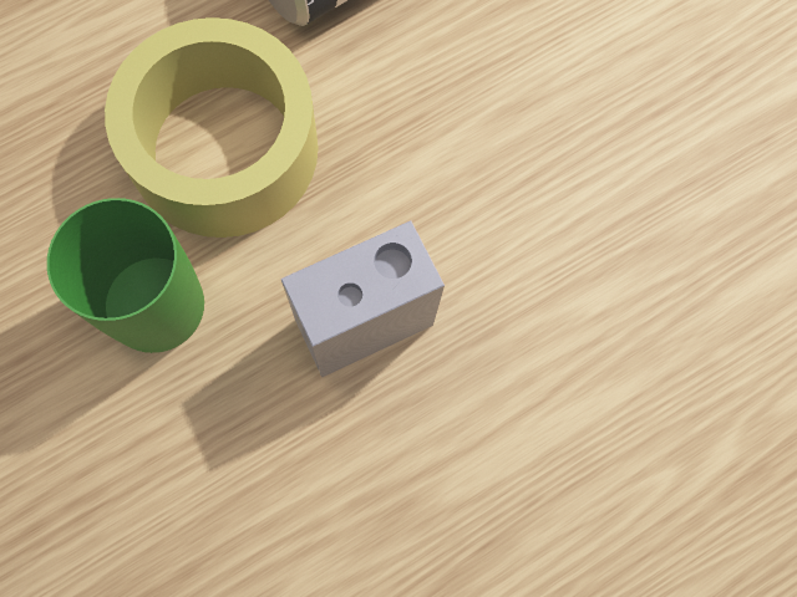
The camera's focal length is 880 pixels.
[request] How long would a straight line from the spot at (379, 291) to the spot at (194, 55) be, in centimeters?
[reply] 17.4 centimeters
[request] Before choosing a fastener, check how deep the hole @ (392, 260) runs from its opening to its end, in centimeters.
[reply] 1.0 centimeters
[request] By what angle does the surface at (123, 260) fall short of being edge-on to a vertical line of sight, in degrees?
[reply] 4°
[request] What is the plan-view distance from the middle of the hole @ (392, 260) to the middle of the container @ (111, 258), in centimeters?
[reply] 12.3 centimeters
